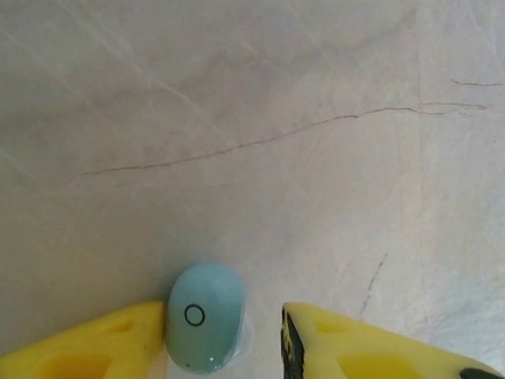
The real-world width of the light blue earbud is close to 1.6 centimetres.
